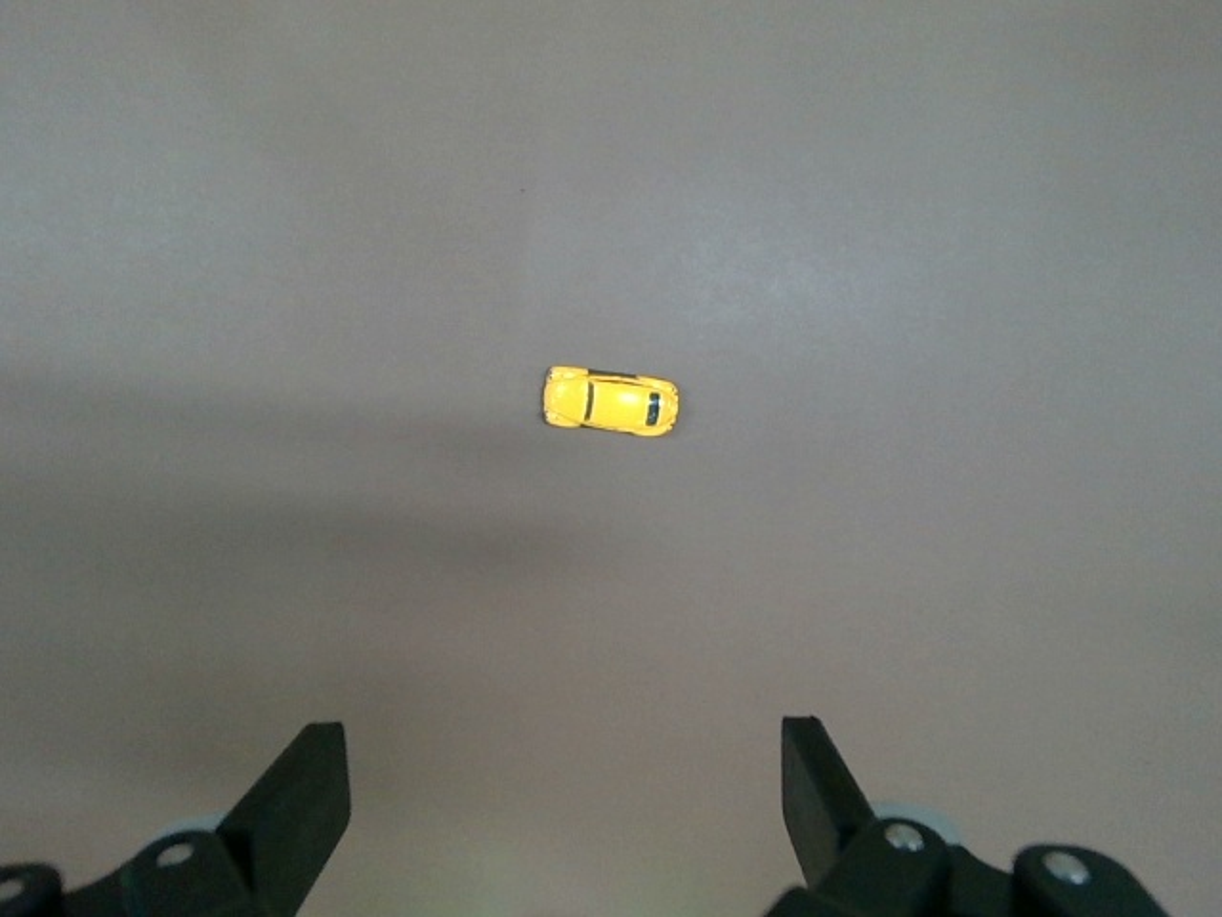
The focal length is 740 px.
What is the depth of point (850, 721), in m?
0.635
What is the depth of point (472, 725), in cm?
64.2
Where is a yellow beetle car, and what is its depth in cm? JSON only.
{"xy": [621, 402], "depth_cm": 55.7}
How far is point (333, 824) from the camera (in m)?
0.145
